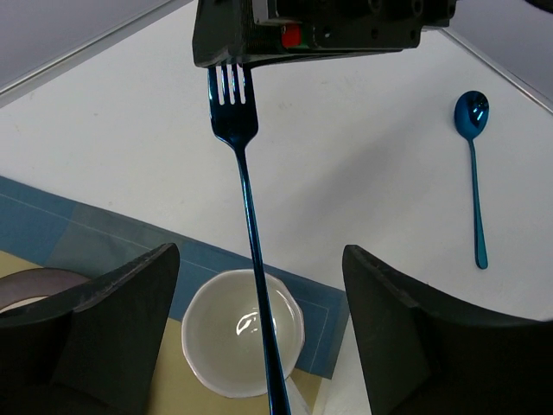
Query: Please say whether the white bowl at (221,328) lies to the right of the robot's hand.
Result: no
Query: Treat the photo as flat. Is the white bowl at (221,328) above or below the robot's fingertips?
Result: below
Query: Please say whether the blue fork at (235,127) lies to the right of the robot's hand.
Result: no
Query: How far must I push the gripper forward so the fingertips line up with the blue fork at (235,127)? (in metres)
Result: ~0.056 m
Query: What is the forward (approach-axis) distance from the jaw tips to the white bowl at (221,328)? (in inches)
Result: ~0.6 in
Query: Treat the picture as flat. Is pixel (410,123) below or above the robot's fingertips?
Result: above
